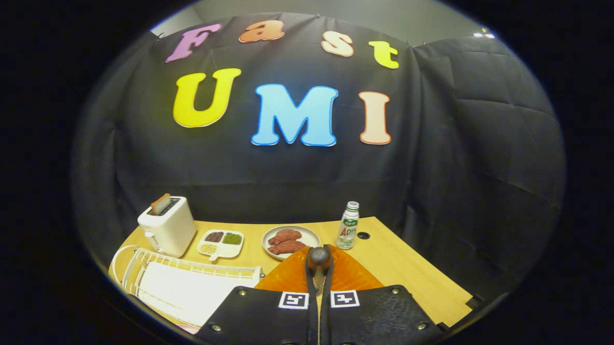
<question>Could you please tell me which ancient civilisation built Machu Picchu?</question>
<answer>The Inca</answer>
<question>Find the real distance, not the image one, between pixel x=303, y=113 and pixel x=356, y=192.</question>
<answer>about 48.9 cm</answer>
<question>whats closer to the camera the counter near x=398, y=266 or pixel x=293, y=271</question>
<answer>pixel x=293, y=271</answer>
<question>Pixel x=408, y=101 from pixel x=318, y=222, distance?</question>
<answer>about 90.1 cm</answer>
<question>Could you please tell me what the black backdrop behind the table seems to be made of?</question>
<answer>It seems to be made of fabric.</answer>
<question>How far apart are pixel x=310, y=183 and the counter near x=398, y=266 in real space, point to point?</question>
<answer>about 52.6 cm</answer>
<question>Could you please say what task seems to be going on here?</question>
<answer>A gripper working at a table of food items</answer>
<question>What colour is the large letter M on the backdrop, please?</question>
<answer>Light blue</answer>
